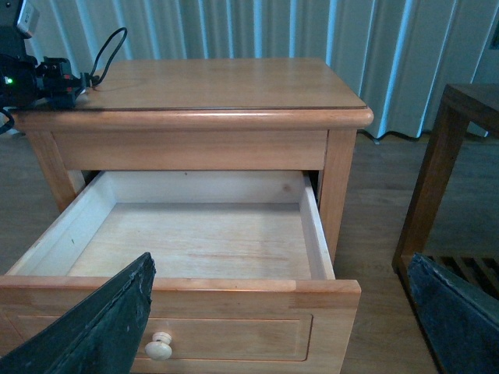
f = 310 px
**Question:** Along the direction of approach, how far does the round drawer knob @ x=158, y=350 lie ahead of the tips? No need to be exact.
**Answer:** 0.10 m

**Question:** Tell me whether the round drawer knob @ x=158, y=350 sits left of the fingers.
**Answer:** Yes

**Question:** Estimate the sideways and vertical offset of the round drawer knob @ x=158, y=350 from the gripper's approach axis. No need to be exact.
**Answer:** Left: 0.09 m, down: 0.21 m

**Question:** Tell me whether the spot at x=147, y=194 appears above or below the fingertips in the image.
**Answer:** Above

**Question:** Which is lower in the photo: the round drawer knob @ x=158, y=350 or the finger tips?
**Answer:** The round drawer knob @ x=158, y=350

